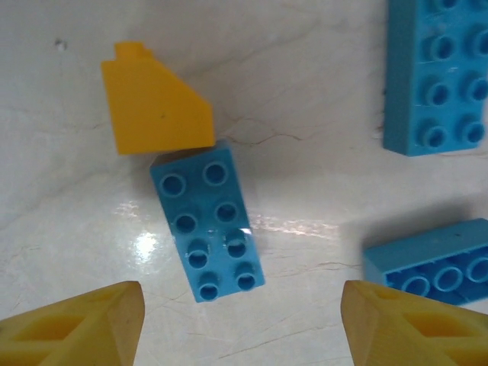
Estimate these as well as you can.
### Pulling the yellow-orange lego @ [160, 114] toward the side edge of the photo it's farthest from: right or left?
right

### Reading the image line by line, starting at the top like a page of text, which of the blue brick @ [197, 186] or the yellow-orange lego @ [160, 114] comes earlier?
the yellow-orange lego

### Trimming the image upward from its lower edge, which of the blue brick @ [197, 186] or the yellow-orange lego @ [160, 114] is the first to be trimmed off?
the blue brick

